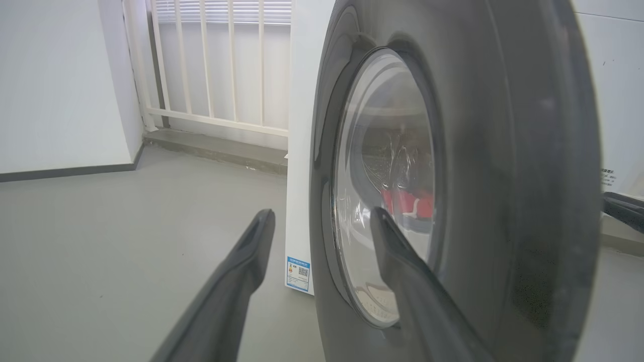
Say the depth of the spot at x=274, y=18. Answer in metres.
It's about 1.007 metres away.
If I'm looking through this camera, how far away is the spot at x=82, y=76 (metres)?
1.020 metres, roughly.
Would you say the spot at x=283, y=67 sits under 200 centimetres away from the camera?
Yes.
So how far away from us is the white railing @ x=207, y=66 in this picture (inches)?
Somewhere near 47.1 inches.
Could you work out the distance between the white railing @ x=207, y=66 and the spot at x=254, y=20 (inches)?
I get 13.7 inches.
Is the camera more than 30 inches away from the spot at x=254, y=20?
Yes.
